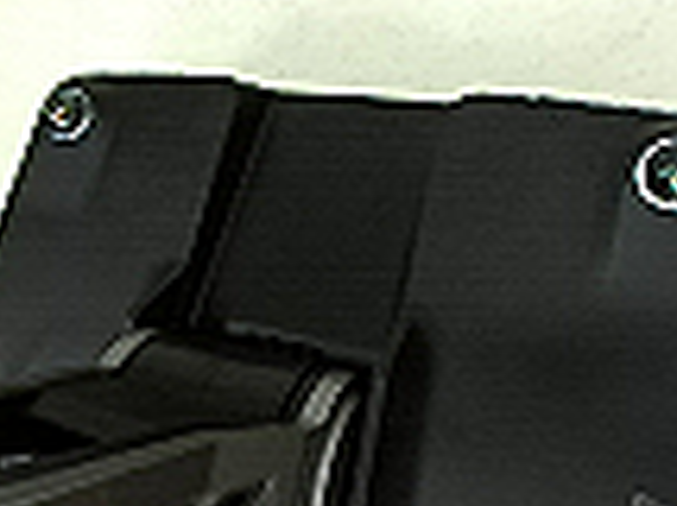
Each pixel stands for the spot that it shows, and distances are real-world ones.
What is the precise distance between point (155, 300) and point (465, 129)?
29.0 cm

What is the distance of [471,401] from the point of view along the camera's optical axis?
392mm

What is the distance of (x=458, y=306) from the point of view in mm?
411

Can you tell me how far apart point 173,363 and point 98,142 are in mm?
282

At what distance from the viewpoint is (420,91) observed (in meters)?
0.771

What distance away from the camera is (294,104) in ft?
1.843

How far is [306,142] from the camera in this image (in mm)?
541

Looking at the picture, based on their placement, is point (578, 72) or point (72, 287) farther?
point (578, 72)

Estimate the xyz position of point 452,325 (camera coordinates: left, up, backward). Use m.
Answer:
(-0.083, -0.053, -0.408)

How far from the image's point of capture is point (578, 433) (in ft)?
1.224

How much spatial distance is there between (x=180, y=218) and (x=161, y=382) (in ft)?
0.591

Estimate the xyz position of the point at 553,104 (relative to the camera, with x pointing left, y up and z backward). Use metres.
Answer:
(-0.165, 0.114, -0.430)

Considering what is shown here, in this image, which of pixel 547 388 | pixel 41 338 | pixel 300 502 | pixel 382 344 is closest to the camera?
pixel 300 502

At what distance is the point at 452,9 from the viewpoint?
774 millimetres

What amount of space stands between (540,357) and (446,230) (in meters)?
0.114

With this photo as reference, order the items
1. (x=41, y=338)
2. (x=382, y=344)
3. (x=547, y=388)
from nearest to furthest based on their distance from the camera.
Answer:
(x=547, y=388) → (x=382, y=344) → (x=41, y=338)

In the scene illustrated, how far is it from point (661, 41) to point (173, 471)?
0.736 m

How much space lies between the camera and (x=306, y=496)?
1.064ft

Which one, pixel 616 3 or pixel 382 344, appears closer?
pixel 382 344

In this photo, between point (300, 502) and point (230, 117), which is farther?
point (230, 117)

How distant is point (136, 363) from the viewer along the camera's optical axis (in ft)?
1.269

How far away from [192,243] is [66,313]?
5.28 inches

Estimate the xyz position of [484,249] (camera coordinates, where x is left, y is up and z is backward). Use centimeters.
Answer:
(-10.8, 0.2, -41.6)
